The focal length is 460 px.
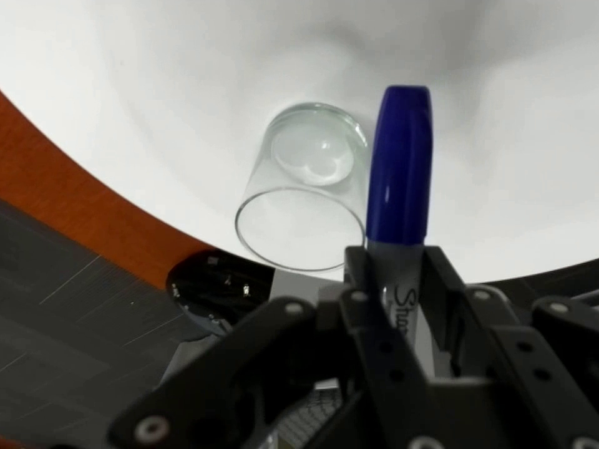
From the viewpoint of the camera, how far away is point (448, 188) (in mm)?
346

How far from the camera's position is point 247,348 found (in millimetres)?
103

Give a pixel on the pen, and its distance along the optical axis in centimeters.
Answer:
(400, 165), 13.6 centimeters

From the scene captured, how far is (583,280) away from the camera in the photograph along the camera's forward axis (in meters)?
1.495

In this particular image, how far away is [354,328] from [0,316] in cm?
271.5

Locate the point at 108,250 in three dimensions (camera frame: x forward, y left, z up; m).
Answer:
(1.773, 0.733, -0.100)

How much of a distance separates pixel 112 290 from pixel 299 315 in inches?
81.66

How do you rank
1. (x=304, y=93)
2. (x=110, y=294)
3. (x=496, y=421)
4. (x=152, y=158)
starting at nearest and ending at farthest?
1. (x=496, y=421)
2. (x=304, y=93)
3. (x=152, y=158)
4. (x=110, y=294)

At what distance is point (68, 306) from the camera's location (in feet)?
7.085

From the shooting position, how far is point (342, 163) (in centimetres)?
32.6

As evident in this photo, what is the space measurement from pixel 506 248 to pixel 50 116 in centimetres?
38.2

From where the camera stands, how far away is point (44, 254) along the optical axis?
6.128ft

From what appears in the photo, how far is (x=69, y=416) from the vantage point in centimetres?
337.0

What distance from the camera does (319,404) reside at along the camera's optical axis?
1115 millimetres

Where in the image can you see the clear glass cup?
[308,150]

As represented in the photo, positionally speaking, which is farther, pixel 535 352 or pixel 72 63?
pixel 72 63

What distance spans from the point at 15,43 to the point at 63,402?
3.459 metres

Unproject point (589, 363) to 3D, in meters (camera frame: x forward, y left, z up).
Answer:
(0.114, -0.073, -0.035)

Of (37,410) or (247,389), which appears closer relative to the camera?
(247,389)
